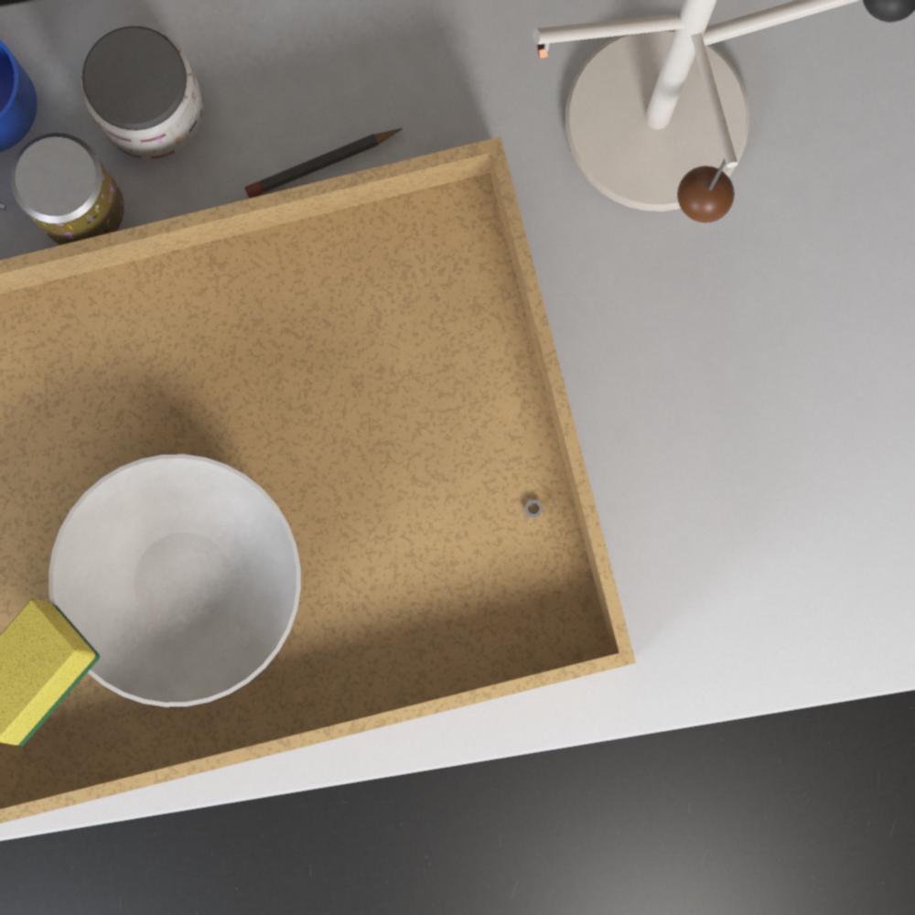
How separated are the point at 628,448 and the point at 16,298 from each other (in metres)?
0.481

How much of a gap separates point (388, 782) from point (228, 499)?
683 mm

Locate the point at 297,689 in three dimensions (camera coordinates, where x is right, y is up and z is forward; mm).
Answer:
(-120, -175, 1794)

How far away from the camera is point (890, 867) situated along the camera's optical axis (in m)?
2.381

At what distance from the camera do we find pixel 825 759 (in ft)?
7.841

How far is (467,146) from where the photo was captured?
1.757 meters

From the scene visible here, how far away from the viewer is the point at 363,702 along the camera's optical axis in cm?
179.3

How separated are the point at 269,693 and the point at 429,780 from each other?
2.044 ft

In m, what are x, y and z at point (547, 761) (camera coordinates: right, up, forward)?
(0.091, -0.306, 2.390)

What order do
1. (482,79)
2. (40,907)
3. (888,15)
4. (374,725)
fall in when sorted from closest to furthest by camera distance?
(888,15) → (374,725) → (482,79) → (40,907)

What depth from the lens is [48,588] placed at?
1.800m

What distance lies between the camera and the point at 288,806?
2386 mm

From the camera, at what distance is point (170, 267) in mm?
1821

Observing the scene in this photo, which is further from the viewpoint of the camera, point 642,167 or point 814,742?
point 814,742

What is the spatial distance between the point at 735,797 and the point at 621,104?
33.34 inches

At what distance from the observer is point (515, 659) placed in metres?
1.796

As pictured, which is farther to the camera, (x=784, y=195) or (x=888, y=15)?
(x=784, y=195)

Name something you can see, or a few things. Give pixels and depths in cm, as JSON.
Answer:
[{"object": "pencil", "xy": [317, 163], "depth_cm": 182.2}, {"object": "can", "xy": [66, 188], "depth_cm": 170.6}]
